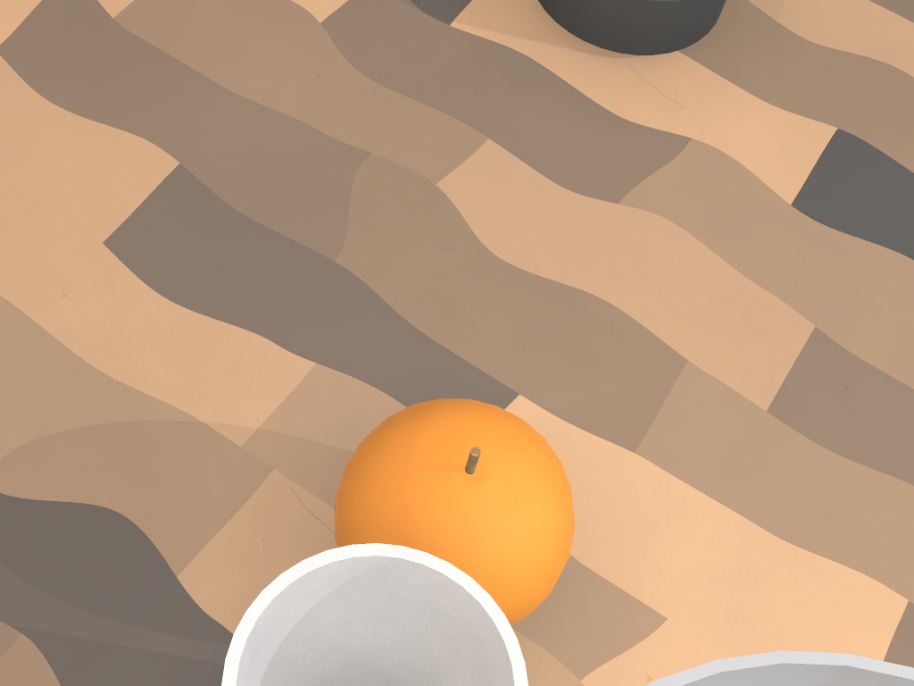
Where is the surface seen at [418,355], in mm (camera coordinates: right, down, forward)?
(-12, 4, 428)

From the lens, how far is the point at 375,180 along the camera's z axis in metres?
0.460

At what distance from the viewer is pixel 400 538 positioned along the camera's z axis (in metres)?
0.341

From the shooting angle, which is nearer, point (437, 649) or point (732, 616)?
point (437, 649)

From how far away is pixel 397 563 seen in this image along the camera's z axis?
1.025 ft

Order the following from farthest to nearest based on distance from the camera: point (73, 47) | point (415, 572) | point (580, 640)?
point (73, 47)
point (580, 640)
point (415, 572)

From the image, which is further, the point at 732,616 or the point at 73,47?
the point at 73,47

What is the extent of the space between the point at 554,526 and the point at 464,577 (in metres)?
0.047

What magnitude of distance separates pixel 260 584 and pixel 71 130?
16.9cm

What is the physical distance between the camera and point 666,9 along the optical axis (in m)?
0.480

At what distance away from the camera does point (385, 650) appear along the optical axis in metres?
0.346

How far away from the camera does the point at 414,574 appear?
0.315m

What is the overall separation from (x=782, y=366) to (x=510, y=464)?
13.3cm

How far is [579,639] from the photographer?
1.272ft

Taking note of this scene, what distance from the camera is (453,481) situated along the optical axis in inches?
13.48

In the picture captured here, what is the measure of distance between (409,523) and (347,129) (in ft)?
0.576

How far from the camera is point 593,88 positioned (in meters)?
0.494

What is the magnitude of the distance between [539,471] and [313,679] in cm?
7.7

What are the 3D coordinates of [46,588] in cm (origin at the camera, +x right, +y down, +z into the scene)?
(-11.1, 6.6, 37.5)

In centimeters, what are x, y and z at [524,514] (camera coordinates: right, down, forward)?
(1.7, 4.2, 34.4)

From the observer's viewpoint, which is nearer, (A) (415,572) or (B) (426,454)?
(A) (415,572)

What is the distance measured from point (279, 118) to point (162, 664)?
190 millimetres

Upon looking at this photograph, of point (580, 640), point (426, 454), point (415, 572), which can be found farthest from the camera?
point (580, 640)
